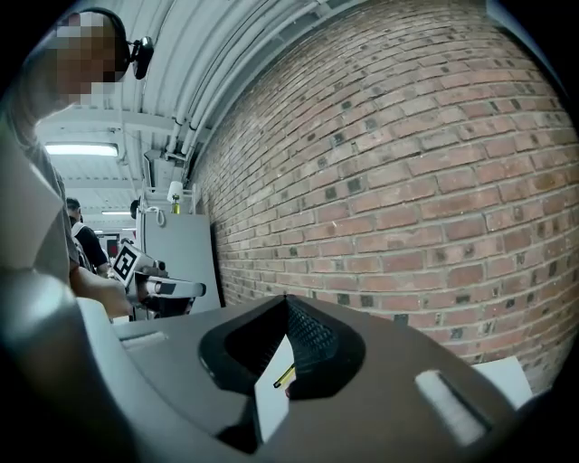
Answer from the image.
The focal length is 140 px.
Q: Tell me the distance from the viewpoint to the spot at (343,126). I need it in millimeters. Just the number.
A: 377
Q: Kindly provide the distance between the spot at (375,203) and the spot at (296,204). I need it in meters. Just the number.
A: 0.282
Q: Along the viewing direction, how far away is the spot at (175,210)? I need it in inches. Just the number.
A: 33.6
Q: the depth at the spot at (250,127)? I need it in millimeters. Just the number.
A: 734
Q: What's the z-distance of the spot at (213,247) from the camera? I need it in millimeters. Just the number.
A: 1153
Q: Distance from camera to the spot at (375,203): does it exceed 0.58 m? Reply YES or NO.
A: NO
